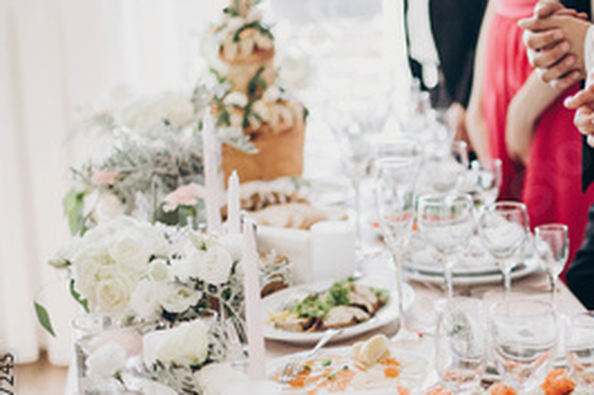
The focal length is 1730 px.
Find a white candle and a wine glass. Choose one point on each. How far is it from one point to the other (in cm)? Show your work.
White candle: at (253, 304), depth ≈ 217.0 cm
Wine glass: at (461, 373), depth ≈ 215.7 cm
Offset in the image plane ≈ 27.5 cm
Depth offset = 217.0 − 215.7 = 1.3 cm
Total distance = √(offset in the image plane² + depth offset²) = √(27.5² + 1.3²) = 27.5 cm
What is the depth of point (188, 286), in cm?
233.4
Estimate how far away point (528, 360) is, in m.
2.164
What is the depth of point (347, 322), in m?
2.672
